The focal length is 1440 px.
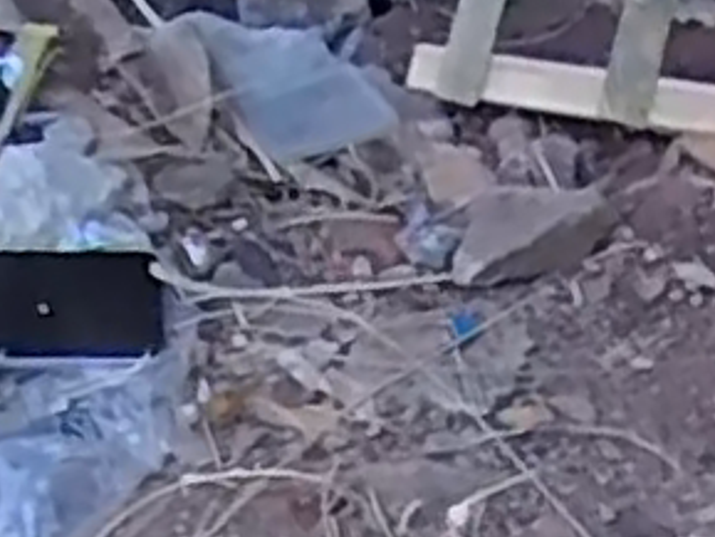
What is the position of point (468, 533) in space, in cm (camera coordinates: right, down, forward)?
(4.7, 11.1, 60.4)

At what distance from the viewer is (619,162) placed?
0.848 m

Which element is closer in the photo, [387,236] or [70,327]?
[70,327]

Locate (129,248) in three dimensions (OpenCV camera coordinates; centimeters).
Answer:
(-11.7, -1.0, 73.8)

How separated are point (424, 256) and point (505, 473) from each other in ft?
0.523

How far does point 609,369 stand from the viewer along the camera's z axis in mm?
696

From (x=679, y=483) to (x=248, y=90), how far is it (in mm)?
391

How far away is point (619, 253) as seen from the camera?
763 mm

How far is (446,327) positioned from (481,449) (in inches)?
3.34

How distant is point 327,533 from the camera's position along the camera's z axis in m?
0.598

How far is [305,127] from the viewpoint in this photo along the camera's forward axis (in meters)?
0.879

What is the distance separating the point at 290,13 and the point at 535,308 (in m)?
0.414

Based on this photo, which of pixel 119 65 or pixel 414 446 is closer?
pixel 414 446

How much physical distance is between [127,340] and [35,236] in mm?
79

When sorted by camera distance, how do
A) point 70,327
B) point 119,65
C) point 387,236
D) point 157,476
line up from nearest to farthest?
point 157,476 < point 70,327 < point 387,236 < point 119,65

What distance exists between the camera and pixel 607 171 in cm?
84.2

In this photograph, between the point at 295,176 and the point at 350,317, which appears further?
the point at 295,176

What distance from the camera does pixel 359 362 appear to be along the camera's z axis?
0.681 metres

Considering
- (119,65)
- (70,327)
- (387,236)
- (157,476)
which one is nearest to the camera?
(157,476)

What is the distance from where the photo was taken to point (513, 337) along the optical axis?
27.87 inches

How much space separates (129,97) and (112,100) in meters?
0.012

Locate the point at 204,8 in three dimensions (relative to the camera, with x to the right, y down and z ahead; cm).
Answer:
(-10.9, -18.5, 103.3)

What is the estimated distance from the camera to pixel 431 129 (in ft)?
2.882
